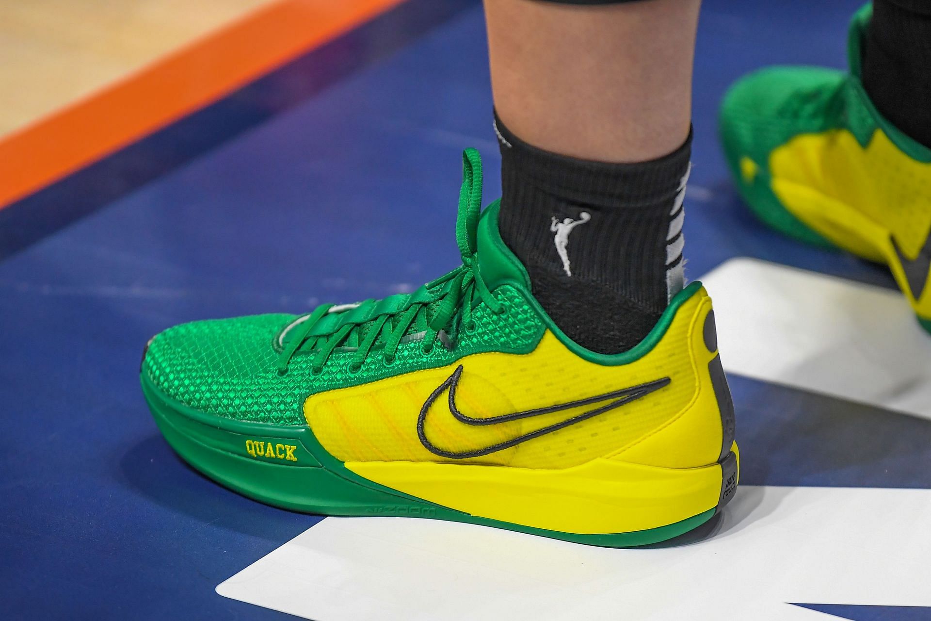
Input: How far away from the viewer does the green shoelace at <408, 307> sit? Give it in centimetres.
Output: Approximately 80.8 cm.
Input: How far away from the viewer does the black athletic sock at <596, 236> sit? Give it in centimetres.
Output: Approximately 74.5 cm.
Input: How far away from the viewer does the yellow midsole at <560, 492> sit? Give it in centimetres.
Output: Approximately 78.0 cm.
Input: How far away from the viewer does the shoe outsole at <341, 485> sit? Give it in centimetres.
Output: Approximately 81.4 cm.
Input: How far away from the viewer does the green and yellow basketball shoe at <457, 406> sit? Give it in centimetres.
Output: Approximately 77.8 cm.
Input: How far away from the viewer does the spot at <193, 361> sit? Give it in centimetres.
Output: Approximately 84.9 cm.
